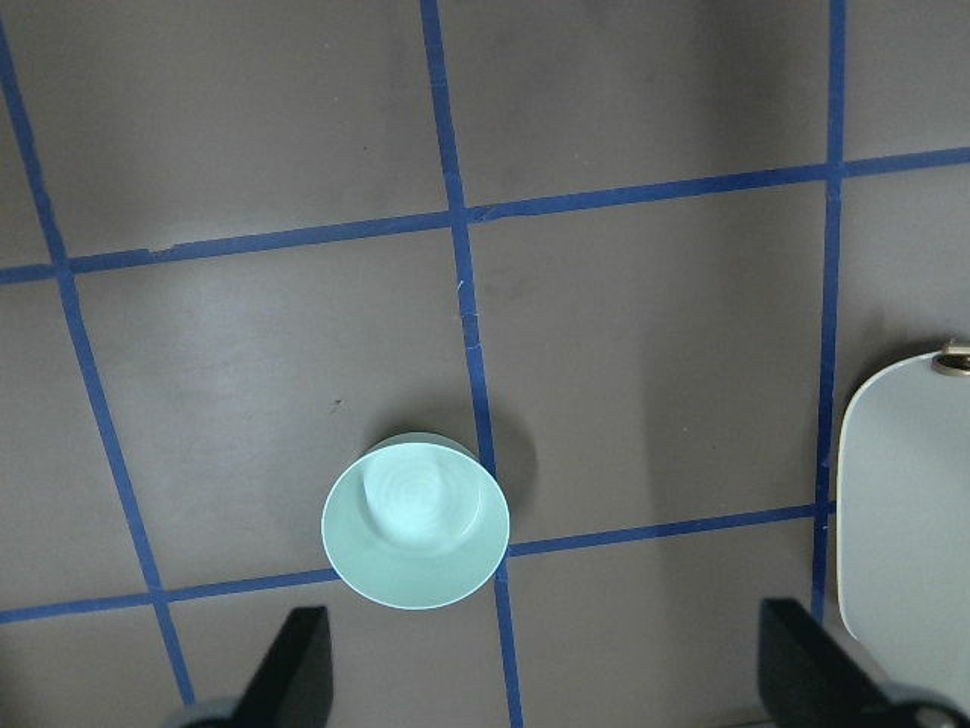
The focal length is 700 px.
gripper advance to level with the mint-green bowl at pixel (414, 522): 32 cm
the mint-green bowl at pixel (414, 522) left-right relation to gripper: Left
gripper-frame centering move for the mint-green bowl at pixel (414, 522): Left 6 cm, down 8 cm
